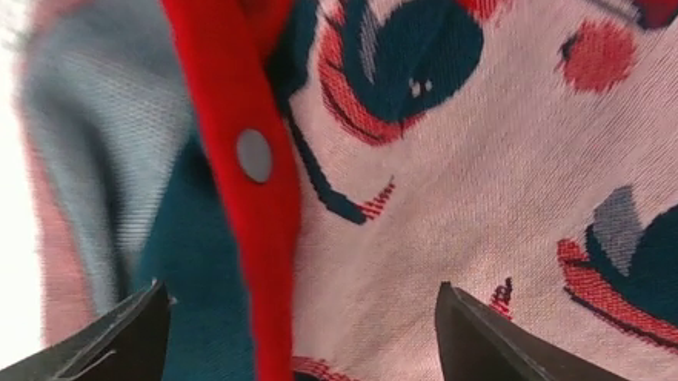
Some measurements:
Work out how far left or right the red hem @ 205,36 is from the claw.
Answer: Looks like 0.025 m left.
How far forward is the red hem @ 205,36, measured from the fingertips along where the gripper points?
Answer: About 0.062 m.
